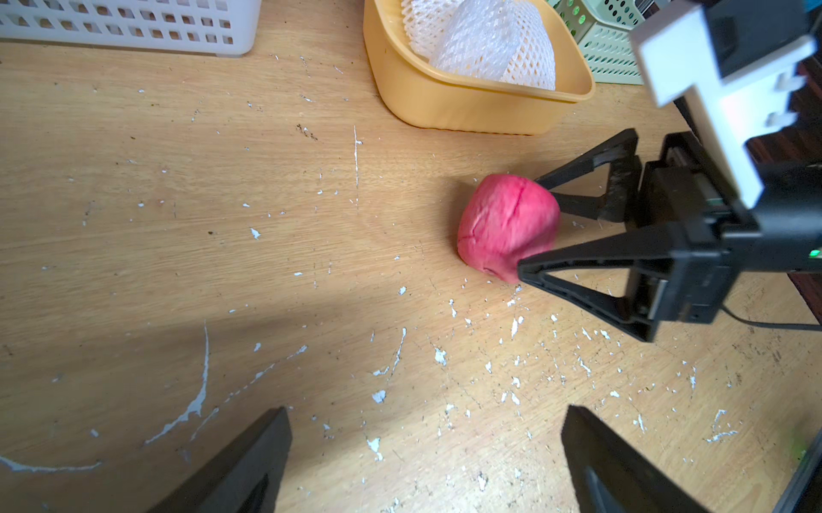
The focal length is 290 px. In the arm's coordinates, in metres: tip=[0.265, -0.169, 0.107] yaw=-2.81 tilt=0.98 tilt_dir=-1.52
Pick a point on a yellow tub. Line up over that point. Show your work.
Yellow tub: at (432, 98)
Where the gripper would land: (360, 416)
Gap right in the image ≈ 0.032 m
Gap up in the image ≈ 0.227 m
Image right, in the arm's axes = (cos(yaw), sin(yaw)) = (cos(-2.81), sin(-2.81)) = (-0.946, -0.326)
Image up, in the arm's axes = (-sin(yaw), cos(yaw)) = (0.326, -0.946)
Move = gap right × image right + gap up × image up = 0.032 × (-0.946, -0.326) + 0.227 × (0.326, -0.946) = (0.044, -0.225) m
New position = tip + move = (0.265, -0.169) + (0.044, -0.225) = (0.309, -0.394) m
Length of the move = √(0.044² + (-0.225)²) = 0.229 m
Lined up before the move (within 0.02 m)? 0.229 ≥ 0.02, so no
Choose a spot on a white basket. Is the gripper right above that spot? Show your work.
White basket: at (184, 25)
Where the gripper would land: (360, 416)
Gap right in the image ≈ -0.146 m
Gap up in the image ≈ 0.224 m
Image right, in the arm's axes = (cos(yaw), sin(yaw)) = (cos(-2.81), sin(-2.81)) = (-0.946, -0.326)
Image up, in the arm's axes = (-sin(yaw), cos(yaw)) = (0.326, -0.946)
Move = gap right × image right + gap up × image up = -0.146 × (-0.946, -0.326) + 0.224 × (0.326, -0.946) = (0.211, -0.164) m
New position = tip + move = (0.265, -0.169) + (0.211, -0.164) = (0.476, -0.333) m
Length of the move = √(0.211² + (-0.164)²) = 0.267 m
Lined up (within 0.02 m)? 0.267 ≥ 0.02, so no
